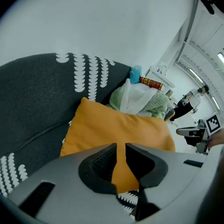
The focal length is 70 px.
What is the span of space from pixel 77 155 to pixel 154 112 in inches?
21.22

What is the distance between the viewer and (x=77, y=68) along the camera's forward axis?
0.726ft

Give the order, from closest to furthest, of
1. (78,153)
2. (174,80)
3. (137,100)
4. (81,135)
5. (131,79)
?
(78,153) < (81,135) < (137,100) < (131,79) < (174,80)

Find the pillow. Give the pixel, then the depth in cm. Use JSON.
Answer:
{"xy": [111, 127], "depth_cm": 21.6}

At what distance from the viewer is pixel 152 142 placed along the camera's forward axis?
0.699 feet

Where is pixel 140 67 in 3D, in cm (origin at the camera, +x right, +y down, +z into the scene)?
(24.1, -39.4, 47.6)

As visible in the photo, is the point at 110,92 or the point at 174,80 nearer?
the point at 110,92

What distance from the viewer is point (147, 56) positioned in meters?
0.576

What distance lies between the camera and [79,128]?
0.200 meters

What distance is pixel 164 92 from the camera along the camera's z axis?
0.877 meters

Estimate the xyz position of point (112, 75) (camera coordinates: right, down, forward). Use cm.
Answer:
(-0.3, -22.2, 37.0)

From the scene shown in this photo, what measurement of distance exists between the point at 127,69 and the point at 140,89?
209mm

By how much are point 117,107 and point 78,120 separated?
26.8 centimetres

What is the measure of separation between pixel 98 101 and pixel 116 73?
213mm

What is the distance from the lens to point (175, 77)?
101.25 inches

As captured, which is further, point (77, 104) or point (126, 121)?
point (77, 104)

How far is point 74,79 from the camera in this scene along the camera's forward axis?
238mm

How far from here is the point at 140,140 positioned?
0.209m
